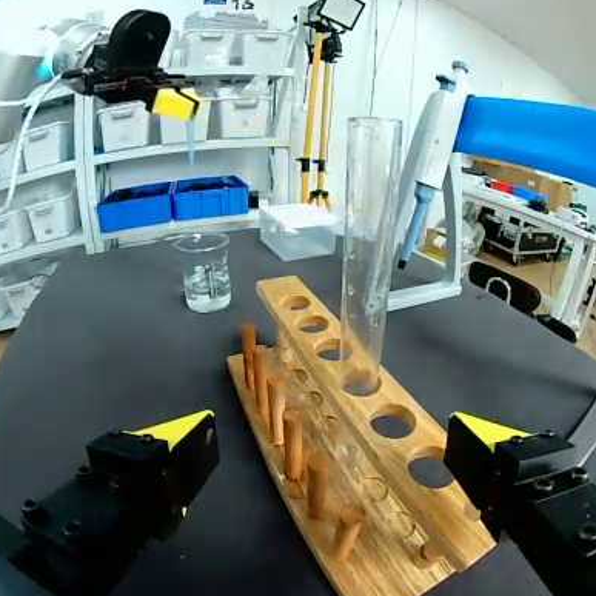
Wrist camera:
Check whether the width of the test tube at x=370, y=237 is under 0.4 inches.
no

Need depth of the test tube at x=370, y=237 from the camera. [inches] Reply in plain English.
About 4.8 inches from the camera.

